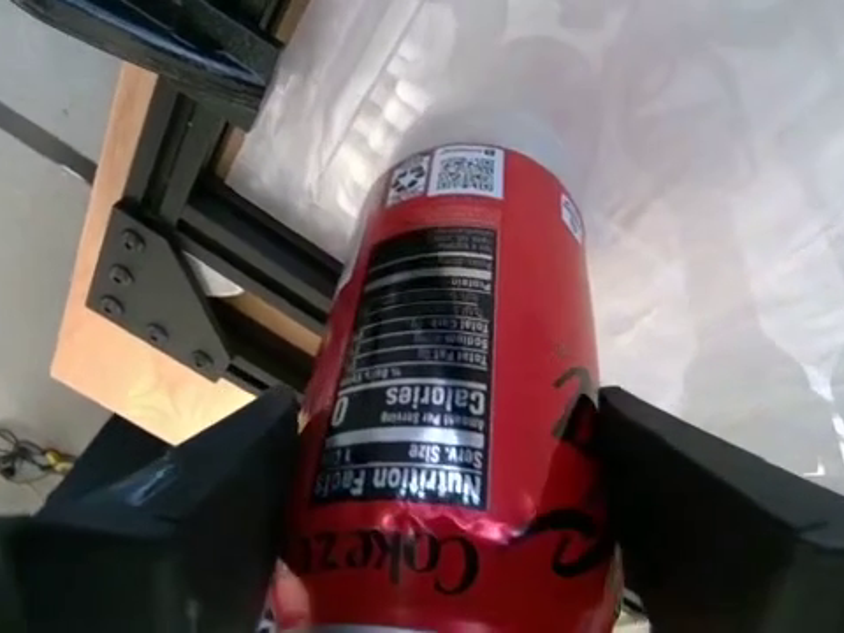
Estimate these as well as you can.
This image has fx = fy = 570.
- lateral gap to the red soda can: 0.2 cm to the right.
- gripper-frame up/down to the red soda can: 1.6 cm up.
